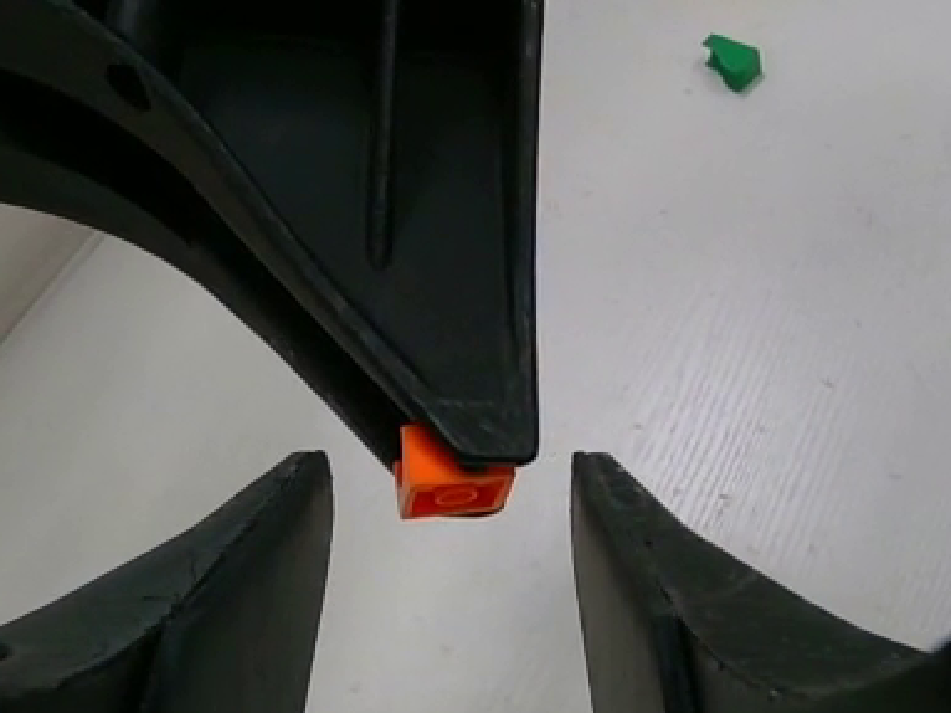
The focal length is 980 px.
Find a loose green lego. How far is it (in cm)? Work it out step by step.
Pixel: (736, 60)
Opposite edges: (709, 35), (755, 81)
Apparent span = √((755 − 709)² + (81 − 35)²) = 65 px
Actual span ≈ 3.7 cm
Depth = focal length × actual span ÷ apparent span = 980 × 3.7 ÷ 65 = 55.8 cm
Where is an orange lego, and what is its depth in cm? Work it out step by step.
Pixel: (455, 483)
Opposite edges: (396, 470), (515, 470)
Apparent span = 515 − 396 = 119 px
Actual span ≈ 1.7 cm
Depth = focal length × actual span ÷ apparent span = 980 × 1.7 ÷ 119 = 14.0 cm
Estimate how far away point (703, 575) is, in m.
0.09
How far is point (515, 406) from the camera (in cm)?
14.1
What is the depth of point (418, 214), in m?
0.15
